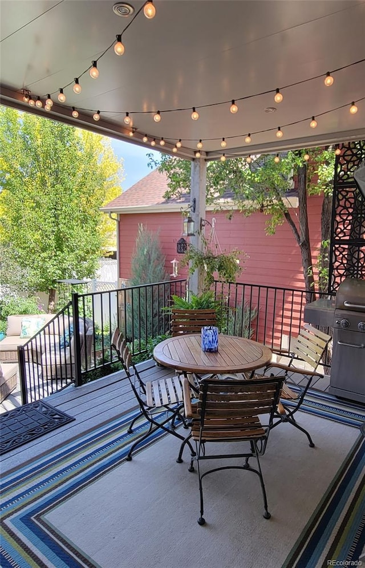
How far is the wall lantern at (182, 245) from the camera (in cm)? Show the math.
Edge pixels: (181, 237), (181, 254)
Physical size ≈ 28.5 cm
Size in pixels = 254 - 237 = 17 px
Focal length ≈ 340 px
Distance from the camera = focal length × physical size / size in pixels = 340 × 28.5 / 17 = 570.0 cm
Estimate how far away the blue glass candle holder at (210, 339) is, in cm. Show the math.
Edge pixels: (209, 326), (209, 352)
Physical size ≈ 21.7 cm
Size in pixels = 352 - 326 = 26 px
Distance from the camera = focal length × physical size / size in pixels = 340 × 21.7 / 26 = 283.8 cm
